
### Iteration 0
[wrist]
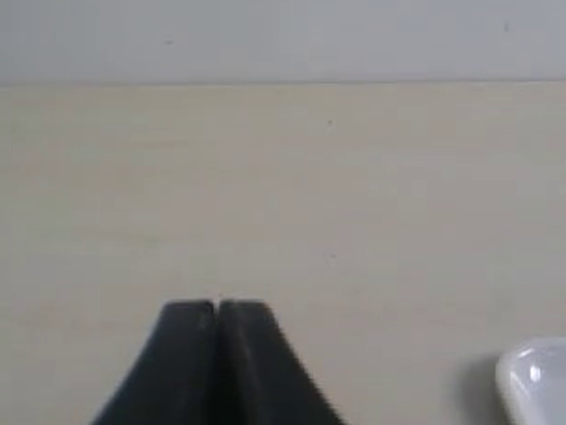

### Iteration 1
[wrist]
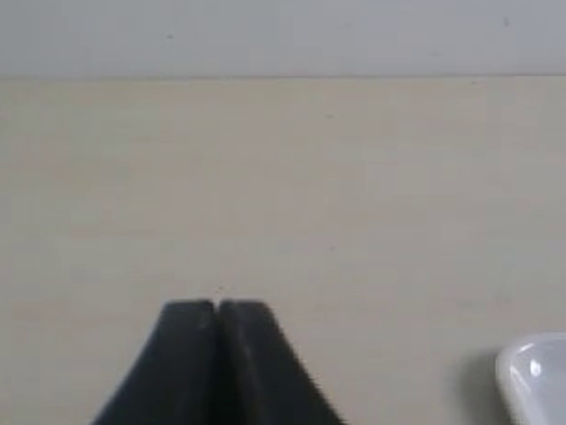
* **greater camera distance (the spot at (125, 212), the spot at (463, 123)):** spot at (463, 123)
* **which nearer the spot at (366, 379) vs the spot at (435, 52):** spot at (366, 379)
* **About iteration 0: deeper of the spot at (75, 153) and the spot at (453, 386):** spot at (75, 153)
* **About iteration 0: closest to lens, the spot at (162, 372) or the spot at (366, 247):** spot at (162, 372)
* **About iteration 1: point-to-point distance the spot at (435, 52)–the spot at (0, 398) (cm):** 42.5
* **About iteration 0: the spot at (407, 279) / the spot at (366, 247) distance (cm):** 3.4
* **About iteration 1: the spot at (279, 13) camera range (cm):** 66.2
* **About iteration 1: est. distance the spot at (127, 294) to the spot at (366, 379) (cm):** 12.9
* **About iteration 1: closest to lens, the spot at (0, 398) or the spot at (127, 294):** spot at (0, 398)
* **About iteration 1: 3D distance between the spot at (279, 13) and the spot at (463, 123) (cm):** 15.4
